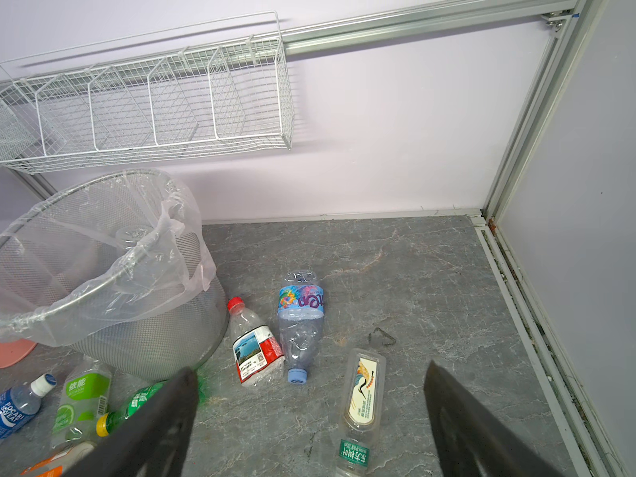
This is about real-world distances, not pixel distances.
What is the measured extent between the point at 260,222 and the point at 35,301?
46.8 centimetres

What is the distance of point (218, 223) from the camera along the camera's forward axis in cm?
76.4

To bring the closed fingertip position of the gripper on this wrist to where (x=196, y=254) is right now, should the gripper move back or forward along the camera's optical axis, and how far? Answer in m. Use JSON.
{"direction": "forward", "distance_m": 0.295}

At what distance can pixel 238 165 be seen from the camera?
0.638m

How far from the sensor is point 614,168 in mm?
378

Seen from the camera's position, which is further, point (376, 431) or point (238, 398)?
point (238, 398)

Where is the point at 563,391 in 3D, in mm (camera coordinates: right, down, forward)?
(372, 217, 426)

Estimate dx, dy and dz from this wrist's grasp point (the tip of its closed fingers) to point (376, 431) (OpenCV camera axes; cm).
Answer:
(8.2, 19.7, 28.0)

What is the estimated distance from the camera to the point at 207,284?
43.4cm

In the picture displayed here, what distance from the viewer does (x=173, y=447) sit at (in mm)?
83

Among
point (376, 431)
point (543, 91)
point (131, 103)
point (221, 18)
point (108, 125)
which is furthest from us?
point (108, 125)

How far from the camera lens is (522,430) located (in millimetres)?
400

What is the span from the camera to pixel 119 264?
11.75 inches

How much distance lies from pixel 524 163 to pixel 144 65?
747mm

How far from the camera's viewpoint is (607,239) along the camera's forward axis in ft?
1.279

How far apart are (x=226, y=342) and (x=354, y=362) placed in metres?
0.261

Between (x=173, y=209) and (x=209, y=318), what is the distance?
217mm

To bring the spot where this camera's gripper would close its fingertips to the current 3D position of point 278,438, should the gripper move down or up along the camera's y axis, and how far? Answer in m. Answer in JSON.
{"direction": "down", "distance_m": 0.240}

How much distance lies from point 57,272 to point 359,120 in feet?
1.954

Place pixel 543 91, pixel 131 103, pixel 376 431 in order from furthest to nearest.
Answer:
pixel 131 103
pixel 543 91
pixel 376 431

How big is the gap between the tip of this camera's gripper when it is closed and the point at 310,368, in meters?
0.421

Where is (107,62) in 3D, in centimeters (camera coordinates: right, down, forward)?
(-40.0, -31.1, 48.3)

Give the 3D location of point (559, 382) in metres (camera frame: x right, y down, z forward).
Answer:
(0.373, 0.208, 0.435)

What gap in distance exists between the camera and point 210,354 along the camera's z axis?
1.677 feet

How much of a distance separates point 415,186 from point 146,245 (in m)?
0.563

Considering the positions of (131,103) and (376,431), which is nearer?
(376,431)

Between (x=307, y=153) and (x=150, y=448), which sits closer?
(x=150, y=448)
